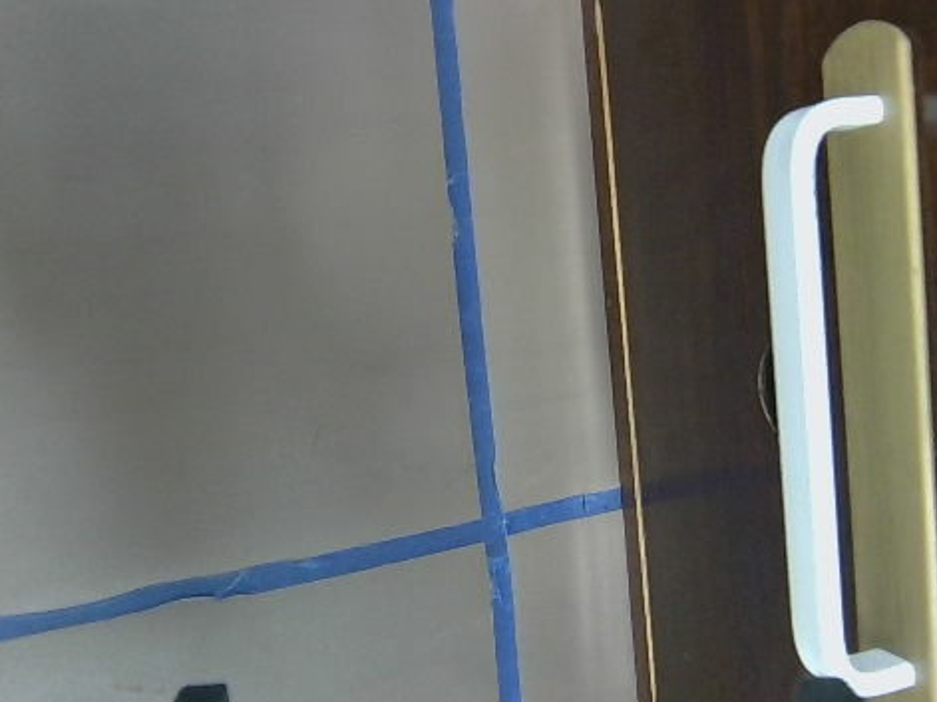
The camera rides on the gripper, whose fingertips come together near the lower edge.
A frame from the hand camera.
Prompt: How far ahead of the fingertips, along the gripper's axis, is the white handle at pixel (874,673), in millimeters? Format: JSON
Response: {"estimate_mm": 93}

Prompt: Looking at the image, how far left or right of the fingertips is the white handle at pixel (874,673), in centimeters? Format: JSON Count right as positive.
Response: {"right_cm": 10.9}

